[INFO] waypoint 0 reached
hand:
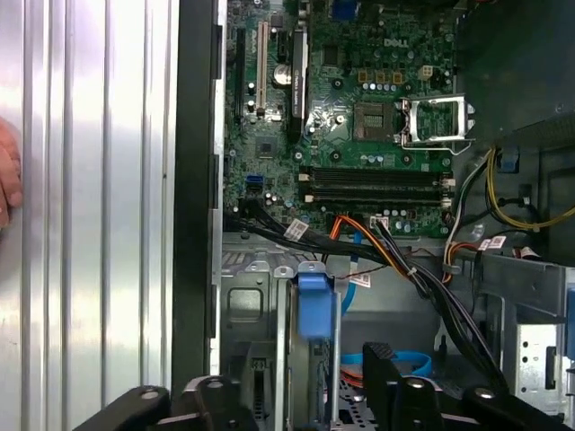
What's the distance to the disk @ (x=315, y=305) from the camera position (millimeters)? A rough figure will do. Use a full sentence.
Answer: The disk @ (x=315, y=305) appears at a camera distance of 226 millimetres.
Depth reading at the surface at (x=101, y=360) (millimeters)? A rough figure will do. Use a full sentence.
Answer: The z-distance from the camera to the surface at (x=101, y=360) is 373 millimetres.
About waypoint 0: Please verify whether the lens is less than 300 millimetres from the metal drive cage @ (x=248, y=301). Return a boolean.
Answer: false
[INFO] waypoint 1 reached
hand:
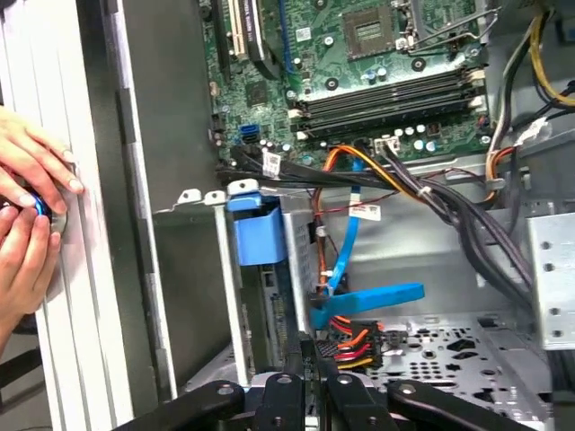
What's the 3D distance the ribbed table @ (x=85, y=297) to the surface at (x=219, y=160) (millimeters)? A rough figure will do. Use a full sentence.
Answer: Measured in 3D, the distance from the ribbed table @ (x=85, y=297) to the surface at (x=219, y=160) is 251 millimetres.
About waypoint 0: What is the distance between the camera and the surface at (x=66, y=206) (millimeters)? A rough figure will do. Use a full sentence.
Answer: Relative to the camera, the surface at (x=66, y=206) sits at a depth of 368 millimetres.
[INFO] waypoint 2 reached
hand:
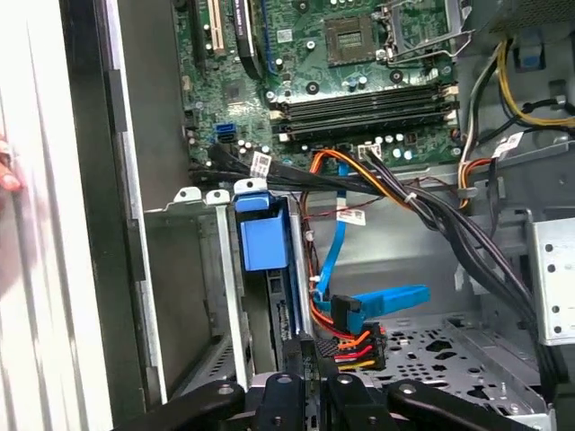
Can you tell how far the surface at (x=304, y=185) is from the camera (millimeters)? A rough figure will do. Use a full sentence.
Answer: The surface at (x=304, y=185) is at a depth of 268 millimetres.
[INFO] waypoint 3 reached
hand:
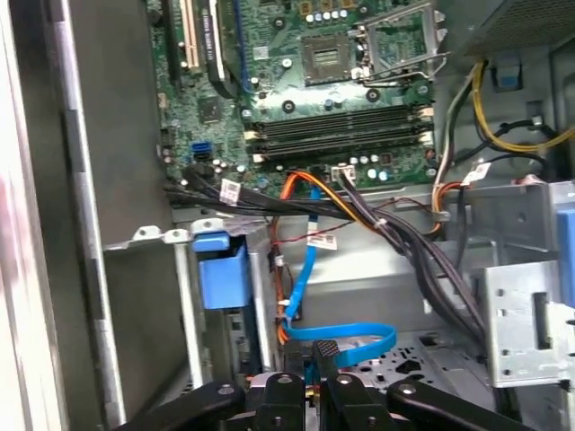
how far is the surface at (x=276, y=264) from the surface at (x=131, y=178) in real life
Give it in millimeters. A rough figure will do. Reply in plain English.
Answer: Straight-line distance, the surface at (x=131, y=178) to the surface at (x=276, y=264): 122 millimetres.
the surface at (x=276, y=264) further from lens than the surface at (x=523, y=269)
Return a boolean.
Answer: true
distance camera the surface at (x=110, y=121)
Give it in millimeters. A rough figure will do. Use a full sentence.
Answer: The surface at (x=110, y=121) is at a depth of 224 millimetres.
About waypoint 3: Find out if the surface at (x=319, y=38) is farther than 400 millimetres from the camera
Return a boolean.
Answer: false
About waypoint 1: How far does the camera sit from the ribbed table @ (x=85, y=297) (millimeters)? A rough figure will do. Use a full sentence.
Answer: The depth of the ribbed table @ (x=85, y=297) is 433 millimetres.
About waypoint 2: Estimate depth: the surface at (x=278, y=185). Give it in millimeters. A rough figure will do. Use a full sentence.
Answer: From where the picture was taken, the surface at (x=278, y=185) is about 268 millimetres away.
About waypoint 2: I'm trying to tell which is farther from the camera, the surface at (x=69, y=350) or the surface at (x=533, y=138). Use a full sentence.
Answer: From the camera's viewpoint, the farther of the surface at (x=69, y=350) and the surface at (x=533, y=138) is the surface at (x=69, y=350).
